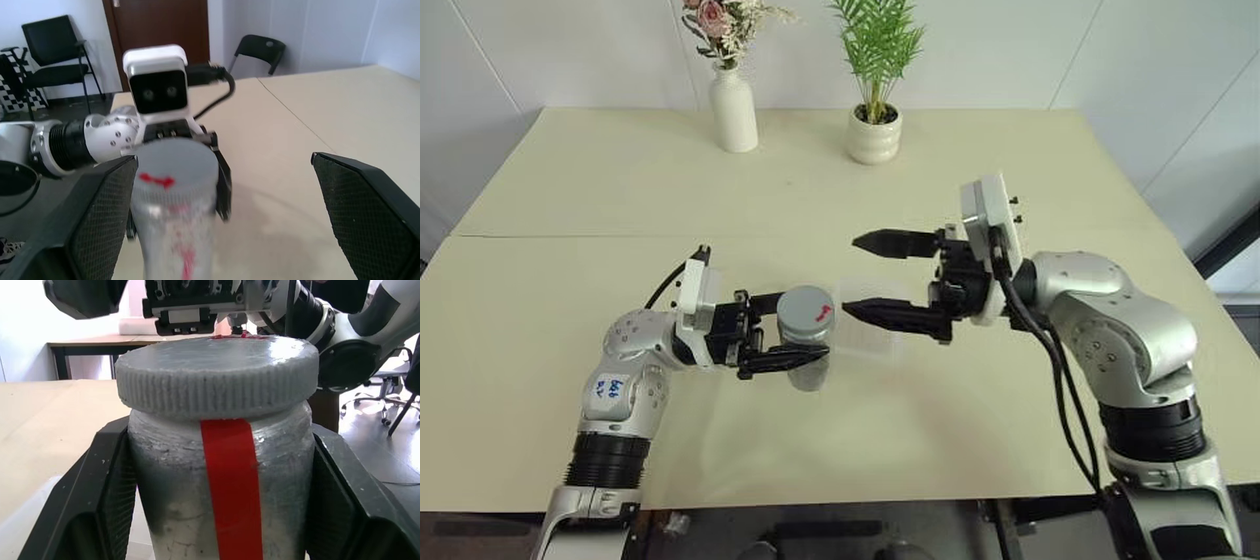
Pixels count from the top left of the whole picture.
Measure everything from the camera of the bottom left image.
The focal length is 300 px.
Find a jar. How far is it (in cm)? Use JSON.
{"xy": [223, 509], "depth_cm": 6.5}
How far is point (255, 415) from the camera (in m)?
0.062
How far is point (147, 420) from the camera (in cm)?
7.1
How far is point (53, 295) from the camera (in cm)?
13.0
